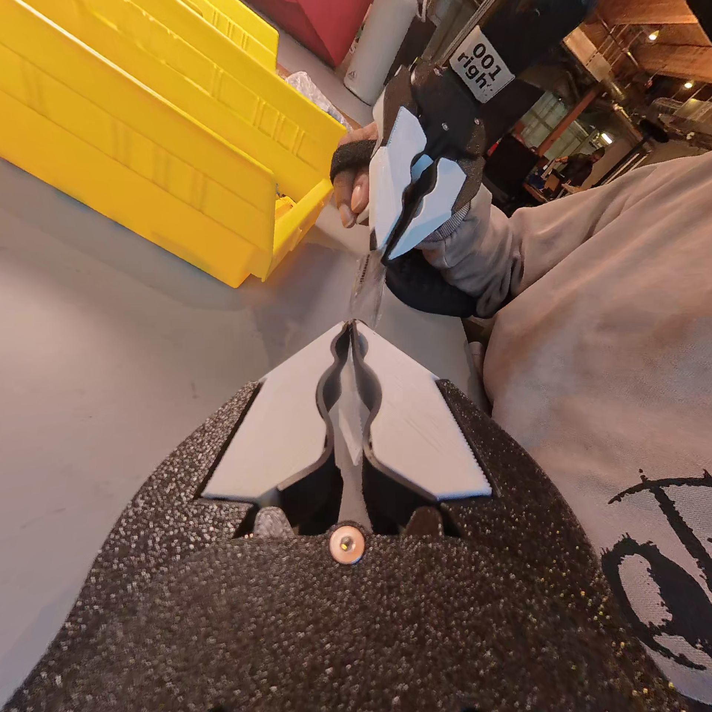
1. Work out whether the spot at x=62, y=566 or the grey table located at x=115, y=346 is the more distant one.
the grey table located at x=115, y=346
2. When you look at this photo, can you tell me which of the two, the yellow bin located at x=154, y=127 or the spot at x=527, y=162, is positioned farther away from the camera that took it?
the spot at x=527, y=162
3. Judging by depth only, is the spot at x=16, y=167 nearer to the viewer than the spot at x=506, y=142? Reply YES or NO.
YES
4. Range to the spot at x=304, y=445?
about 7 cm
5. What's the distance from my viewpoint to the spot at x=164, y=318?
about 20 cm
